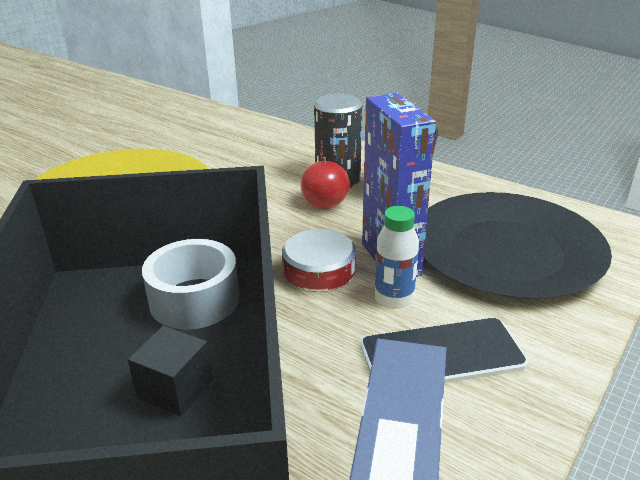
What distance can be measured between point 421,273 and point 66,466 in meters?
0.449

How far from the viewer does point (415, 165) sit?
64.3 cm

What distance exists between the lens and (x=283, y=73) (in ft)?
11.417

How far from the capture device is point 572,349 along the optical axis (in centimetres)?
62.3

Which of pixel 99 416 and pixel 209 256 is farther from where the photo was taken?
pixel 209 256

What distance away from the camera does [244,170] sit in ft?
2.284

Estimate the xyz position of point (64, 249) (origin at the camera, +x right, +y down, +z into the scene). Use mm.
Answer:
(-294, 11, 725)

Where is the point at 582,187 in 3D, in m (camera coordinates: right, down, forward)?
(0.976, -0.195, 2.346)

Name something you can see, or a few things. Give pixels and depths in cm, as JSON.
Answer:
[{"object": "can", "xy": [339, 132], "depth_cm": 85.1}]

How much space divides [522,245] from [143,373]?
0.472m

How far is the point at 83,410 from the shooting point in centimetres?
56.3

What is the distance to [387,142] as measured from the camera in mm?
651

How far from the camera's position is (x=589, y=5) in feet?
12.128

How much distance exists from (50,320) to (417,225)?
404 millimetres

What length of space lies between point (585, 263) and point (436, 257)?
170 mm

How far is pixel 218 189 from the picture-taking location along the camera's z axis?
70.5cm

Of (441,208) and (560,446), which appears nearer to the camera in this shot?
(560,446)

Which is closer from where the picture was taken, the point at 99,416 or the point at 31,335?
the point at 99,416
